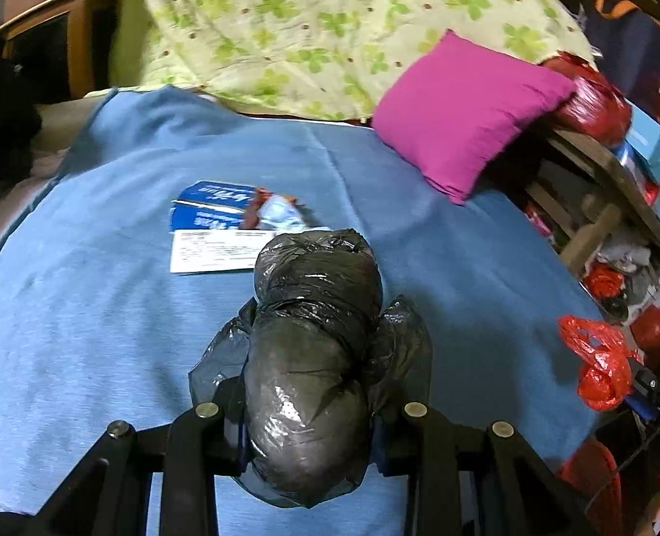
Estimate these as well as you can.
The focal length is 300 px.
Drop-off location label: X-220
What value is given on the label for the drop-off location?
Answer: The label gives the drop-off location as X-220.
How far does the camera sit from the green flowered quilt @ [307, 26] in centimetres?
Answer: 70.3 cm.
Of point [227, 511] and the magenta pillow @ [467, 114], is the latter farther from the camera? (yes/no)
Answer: Yes.
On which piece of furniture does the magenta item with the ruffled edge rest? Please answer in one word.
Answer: Bed
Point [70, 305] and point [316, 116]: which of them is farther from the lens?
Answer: Point [316, 116].
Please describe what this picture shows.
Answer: The picture shows a gripper above a blue-covered bed with a wrapped black plastic bundle, a magenta pillow and a floral cloth, beside a cluttered area containing red plastic bags.
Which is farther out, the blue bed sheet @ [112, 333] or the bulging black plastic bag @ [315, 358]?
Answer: The blue bed sheet.
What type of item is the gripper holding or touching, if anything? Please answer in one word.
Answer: Bag
